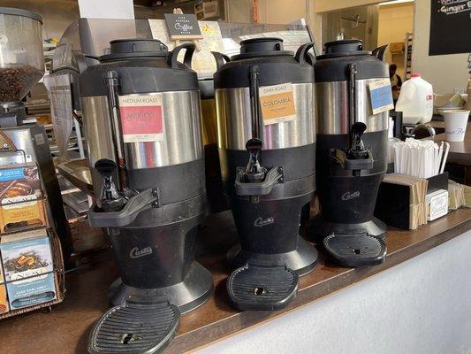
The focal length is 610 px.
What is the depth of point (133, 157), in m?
1.122
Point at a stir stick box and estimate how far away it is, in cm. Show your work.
Location: (406, 199)
Endpoints: (376, 216), (447, 176)
Apparent size = √((447 - 376)² + (216 - 176)²) = 81 px
Physical size ≈ 20.8 cm
Distance from the camera = focal length × physical size / apparent size = 610 × 20.8 / 81 = 156.6 cm
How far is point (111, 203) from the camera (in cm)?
107.7
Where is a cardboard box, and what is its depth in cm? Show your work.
Location: (31, 291)
Endpoints: (8, 297), (55, 284)
Apparent size = √((55 - 8)² + (297 - 284)²) = 49 px
Physical size ≈ 9.6 cm
Distance from the camera = focal length × physical size / apparent size = 610 × 9.6 / 49 = 119.5 cm
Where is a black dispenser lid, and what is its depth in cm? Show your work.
Location: (141, 68)
Endpoints: (80, 74), (190, 62)
Apparent size = √((190 - 80)² + (74 - 62)²) = 111 px
Physical size ≈ 20.4 cm
Distance from the camera = focal length × physical size / apparent size = 610 × 20.4 / 111 = 112.1 cm
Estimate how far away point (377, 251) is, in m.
1.354
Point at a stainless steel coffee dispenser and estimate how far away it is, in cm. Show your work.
Location: (267, 168)
Endpoints: (267, 38), (267, 309)
Apparent size = 309 - 38 = 271 px
Physical size ≈ 55.3 cm
Distance from the camera = focal length × physical size / apparent size = 610 × 55.3 / 271 = 124.5 cm
